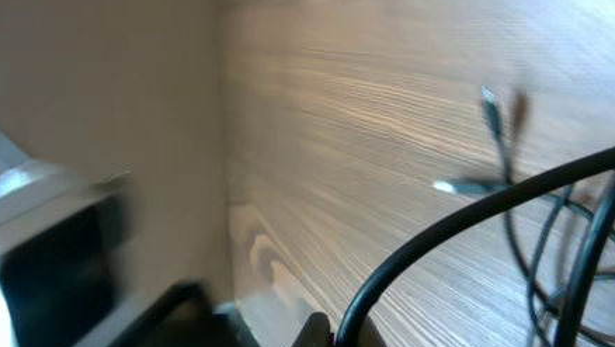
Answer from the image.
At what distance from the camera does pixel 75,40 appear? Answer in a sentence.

I'd say 64.4 cm.

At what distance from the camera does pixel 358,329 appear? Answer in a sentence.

I'd say 8.2 cm.

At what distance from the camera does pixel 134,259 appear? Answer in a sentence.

I'd say 76.7 cm.

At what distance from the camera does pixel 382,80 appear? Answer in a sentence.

I'd say 34.4 cm.

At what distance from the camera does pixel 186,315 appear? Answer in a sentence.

I'd say 16.3 cm.

